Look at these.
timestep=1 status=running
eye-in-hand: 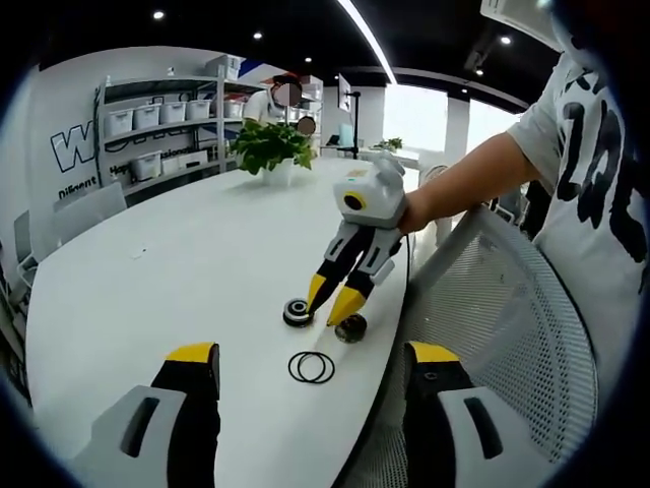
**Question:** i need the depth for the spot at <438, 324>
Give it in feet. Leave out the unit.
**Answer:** 0.8

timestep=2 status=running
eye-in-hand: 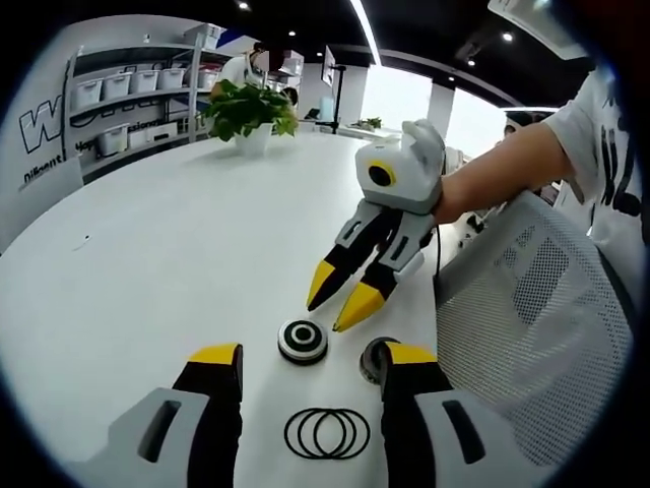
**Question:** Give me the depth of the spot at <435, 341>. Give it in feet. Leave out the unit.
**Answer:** 0.6

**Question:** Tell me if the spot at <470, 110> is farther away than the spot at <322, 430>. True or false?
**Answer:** True

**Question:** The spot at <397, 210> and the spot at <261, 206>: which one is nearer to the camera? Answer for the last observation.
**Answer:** spot at <397, 210>

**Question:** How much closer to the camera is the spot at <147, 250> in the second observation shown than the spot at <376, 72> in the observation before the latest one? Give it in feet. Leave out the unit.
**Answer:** 11.3

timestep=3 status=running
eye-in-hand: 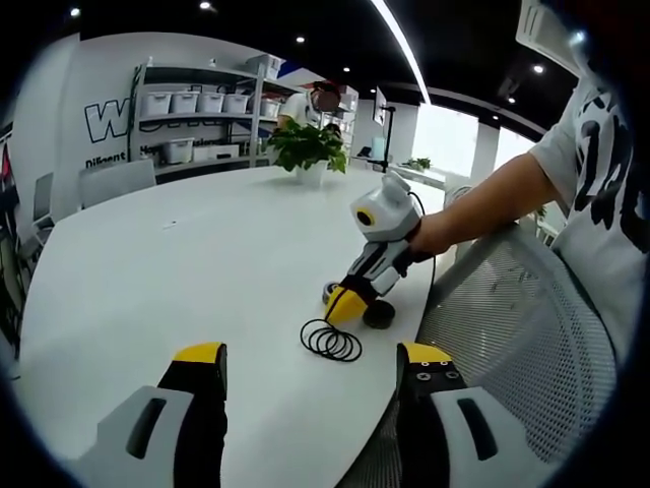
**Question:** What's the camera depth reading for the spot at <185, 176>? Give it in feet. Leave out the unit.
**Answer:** 7.2

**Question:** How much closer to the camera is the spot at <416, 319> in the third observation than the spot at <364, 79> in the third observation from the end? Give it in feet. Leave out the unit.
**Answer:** 12.8

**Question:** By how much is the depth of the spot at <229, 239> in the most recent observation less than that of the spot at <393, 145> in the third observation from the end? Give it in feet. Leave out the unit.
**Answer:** 10.4

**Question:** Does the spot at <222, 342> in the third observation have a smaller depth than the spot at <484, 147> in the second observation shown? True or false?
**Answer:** True

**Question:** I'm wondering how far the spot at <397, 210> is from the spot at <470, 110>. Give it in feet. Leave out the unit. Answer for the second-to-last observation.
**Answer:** 19.0

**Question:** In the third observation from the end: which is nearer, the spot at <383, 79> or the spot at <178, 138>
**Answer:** spot at <178, 138>

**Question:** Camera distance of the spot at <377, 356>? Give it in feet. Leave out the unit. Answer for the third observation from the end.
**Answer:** 0.8

